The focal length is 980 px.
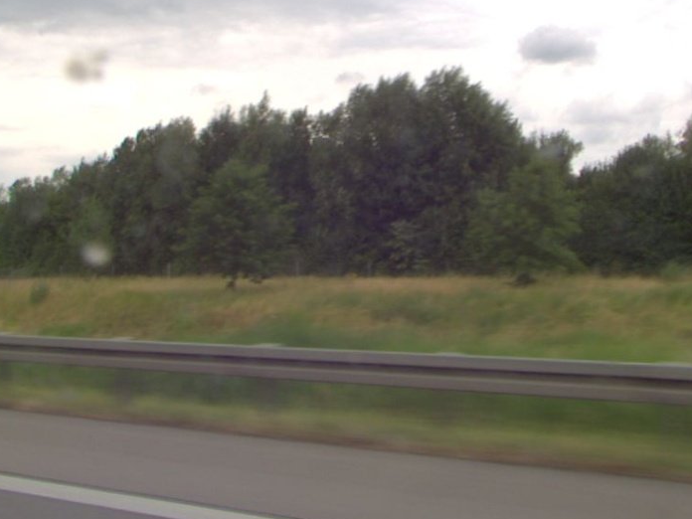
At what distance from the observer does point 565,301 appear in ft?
133

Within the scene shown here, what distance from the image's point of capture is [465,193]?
235 feet

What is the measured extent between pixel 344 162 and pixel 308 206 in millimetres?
5431

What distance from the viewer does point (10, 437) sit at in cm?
874

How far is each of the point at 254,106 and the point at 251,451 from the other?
73.3 meters

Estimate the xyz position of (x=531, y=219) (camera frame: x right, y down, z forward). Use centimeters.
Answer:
(877, -185, 4646)

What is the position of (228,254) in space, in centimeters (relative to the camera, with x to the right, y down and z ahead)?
(-565, -25, 4655)

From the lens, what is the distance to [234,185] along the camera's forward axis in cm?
4775

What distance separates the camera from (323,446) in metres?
8.38

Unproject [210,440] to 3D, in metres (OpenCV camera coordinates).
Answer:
(-1.22, 1.56, 8.70)

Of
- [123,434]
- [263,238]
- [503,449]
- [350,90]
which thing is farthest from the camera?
[350,90]

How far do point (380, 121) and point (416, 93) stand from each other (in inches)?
171

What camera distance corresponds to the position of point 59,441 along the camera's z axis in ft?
28.1

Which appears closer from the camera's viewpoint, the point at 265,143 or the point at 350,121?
the point at 350,121

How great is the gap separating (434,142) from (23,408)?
61673mm

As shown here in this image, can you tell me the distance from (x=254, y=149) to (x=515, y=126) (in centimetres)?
2064

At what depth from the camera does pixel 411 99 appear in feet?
249

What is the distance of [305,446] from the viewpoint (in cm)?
832

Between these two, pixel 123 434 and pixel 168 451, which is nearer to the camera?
pixel 168 451

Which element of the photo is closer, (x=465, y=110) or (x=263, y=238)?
(x=263, y=238)

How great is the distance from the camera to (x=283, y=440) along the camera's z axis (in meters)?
8.69

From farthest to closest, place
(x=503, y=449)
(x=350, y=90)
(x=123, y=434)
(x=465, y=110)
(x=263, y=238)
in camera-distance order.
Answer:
(x=350, y=90), (x=465, y=110), (x=263, y=238), (x=123, y=434), (x=503, y=449)

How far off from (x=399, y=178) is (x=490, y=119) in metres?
7.65
